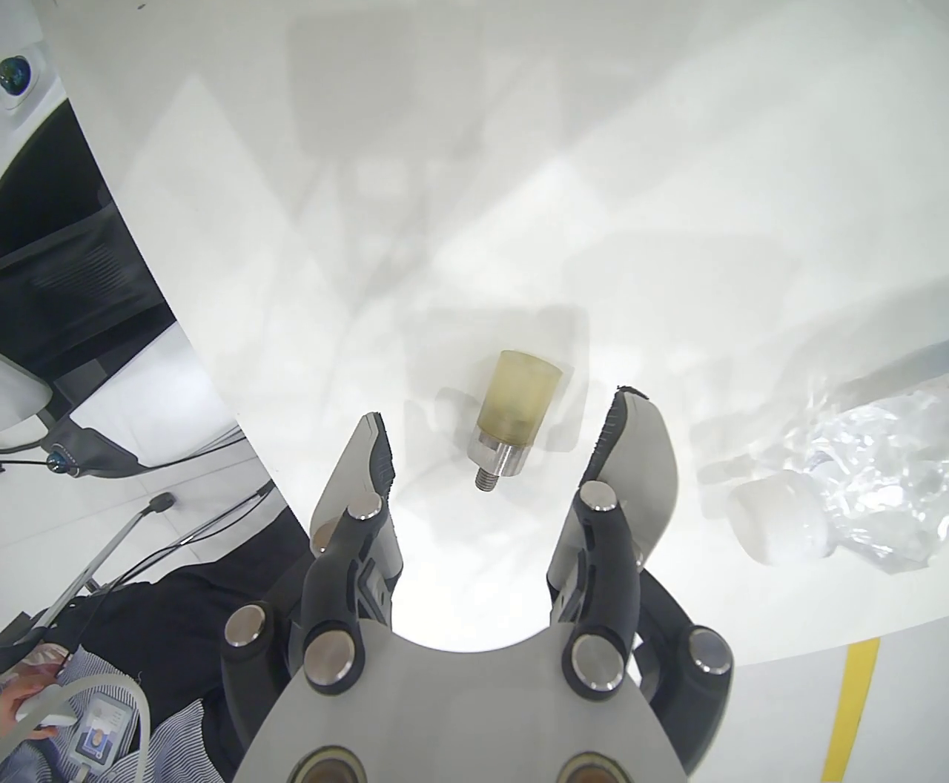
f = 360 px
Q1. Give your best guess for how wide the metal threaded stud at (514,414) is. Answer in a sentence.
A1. The span of the metal threaded stud at (514,414) from edge to edge is 2.5 cm.

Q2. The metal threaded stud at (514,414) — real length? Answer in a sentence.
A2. The estimate for the length of the metal threaded stud at (514,414) is 6.2 cm.

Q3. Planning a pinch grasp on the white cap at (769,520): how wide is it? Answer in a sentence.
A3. Measured across, the white cap at (769,520) comes to 3.1 cm.

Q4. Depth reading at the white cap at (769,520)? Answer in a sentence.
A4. The white cap at (769,520) lies at roughly 12.0 cm from the camera.

